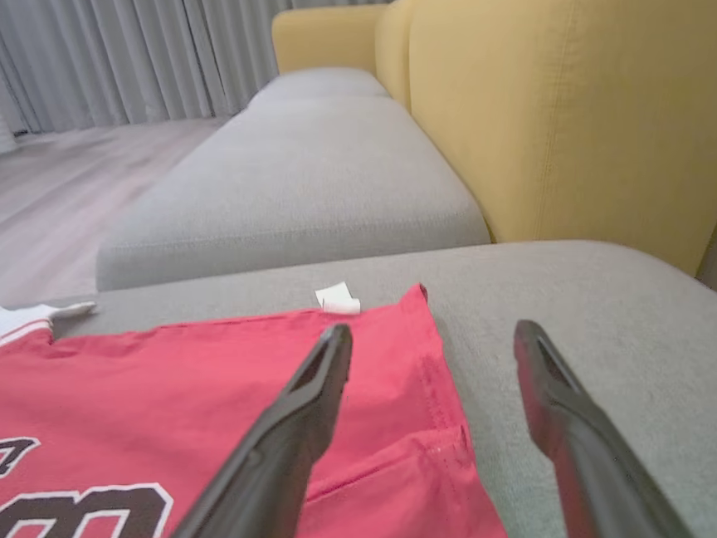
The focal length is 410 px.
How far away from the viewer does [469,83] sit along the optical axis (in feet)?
2.31

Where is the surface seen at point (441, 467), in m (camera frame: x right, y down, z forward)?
(0.033, 0.080, 0.157)

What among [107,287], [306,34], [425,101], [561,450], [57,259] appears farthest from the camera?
[306,34]

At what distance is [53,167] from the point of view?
2.46 m

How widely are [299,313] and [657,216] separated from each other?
488mm

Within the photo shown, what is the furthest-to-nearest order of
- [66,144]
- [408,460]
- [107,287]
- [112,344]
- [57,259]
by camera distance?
[66,144], [57,259], [107,287], [112,344], [408,460]

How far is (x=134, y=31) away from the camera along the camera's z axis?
3189mm

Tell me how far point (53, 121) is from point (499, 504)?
4.15 m

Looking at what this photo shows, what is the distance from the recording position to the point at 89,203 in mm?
1838

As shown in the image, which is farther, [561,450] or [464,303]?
[464,303]

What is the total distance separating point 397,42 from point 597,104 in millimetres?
1220

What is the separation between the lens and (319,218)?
22.84 inches

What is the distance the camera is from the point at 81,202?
6.118 feet

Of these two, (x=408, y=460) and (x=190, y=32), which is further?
(x=190, y=32)

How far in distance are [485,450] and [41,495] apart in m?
0.21

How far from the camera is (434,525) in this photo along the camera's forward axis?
0.485 ft

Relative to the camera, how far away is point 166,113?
3434 mm

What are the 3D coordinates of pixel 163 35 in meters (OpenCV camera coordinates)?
(-1.339, -1.626, 3.200)

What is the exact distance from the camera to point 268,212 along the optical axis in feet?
1.96

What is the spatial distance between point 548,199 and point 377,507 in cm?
45.9

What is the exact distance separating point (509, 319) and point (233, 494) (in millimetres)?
253

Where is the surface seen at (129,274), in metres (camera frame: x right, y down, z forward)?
(-0.294, 0.009, 0.583)

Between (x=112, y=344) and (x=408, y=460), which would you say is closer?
(x=408, y=460)
